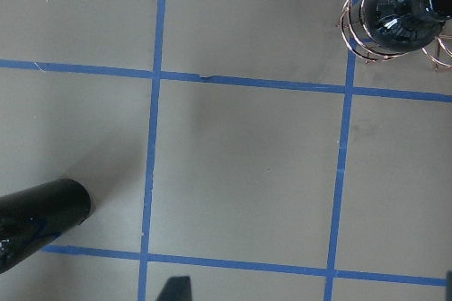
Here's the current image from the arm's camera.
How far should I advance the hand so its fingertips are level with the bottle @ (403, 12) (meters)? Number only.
0.196

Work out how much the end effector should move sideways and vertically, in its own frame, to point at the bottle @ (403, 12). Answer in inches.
3.3 right, then 5.2 up

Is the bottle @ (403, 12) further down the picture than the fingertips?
no

